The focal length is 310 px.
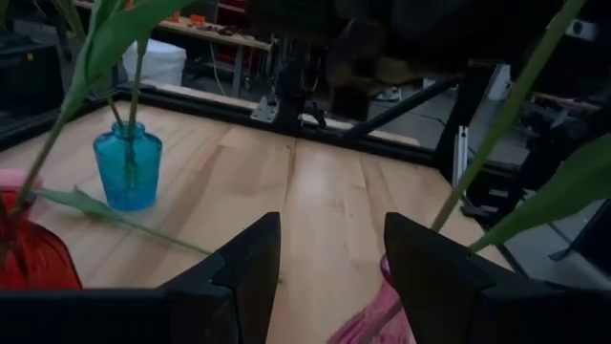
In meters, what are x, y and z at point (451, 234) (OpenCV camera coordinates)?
(0.223, 0.093, 0.478)

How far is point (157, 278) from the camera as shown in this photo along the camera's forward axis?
29.8 centimetres

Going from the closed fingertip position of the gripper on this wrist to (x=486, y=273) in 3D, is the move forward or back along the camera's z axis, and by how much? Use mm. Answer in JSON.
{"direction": "back", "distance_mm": 46}

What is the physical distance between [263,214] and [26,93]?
2266mm

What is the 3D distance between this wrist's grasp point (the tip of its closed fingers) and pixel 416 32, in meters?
0.09

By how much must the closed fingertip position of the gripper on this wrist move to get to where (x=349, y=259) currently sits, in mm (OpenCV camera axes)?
(42, 86, 272)

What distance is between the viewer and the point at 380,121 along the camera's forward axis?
69.4 cm

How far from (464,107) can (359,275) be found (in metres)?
0.47

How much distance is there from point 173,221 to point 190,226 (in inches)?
0.89

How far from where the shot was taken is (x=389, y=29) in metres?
0.13

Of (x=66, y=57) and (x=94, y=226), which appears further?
(x=66, y=57)

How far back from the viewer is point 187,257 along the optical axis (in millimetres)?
328

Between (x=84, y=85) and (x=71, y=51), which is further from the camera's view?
(x=71, y=51)

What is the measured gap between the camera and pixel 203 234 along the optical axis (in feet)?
1.19

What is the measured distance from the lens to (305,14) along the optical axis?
5.82 inches

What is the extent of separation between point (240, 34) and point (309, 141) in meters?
2.35

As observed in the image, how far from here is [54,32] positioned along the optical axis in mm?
3065

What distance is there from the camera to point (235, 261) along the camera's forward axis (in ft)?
0.23

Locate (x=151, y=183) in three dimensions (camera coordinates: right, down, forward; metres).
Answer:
(-0.193, 0.012, 0.379)

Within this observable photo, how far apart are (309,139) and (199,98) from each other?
0.28 metres

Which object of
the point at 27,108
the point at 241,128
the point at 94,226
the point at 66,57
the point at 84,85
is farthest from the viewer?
the point at 66,57

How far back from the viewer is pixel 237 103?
0.76 metres

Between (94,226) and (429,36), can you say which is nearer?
(429,36)

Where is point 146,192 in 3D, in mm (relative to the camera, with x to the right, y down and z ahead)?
(-198, 22, 379)

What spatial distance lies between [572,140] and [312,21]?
755 mm

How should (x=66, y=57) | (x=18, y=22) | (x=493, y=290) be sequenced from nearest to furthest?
(x=493, y=290) → (x=18, y=22) → (x=66, y=57)

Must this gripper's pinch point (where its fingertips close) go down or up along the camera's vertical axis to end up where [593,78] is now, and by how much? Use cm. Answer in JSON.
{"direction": "up", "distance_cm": 7.1}
